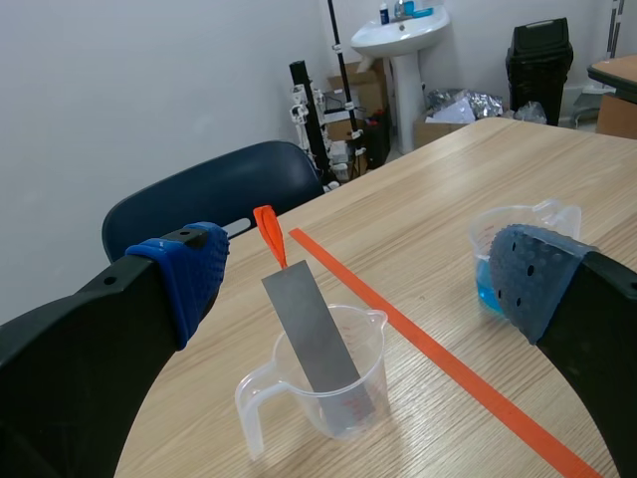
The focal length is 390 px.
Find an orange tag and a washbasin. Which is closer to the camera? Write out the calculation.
Orange tag: at (269, 226), depth ~ 34.8 cm
Washbasin: at (376, 40), depth ~ 215.9 cm
Depths: 34.8 < 215.9
Answer: orange tag
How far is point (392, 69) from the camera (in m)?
2.339
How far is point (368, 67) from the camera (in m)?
2.478
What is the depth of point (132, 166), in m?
1.194
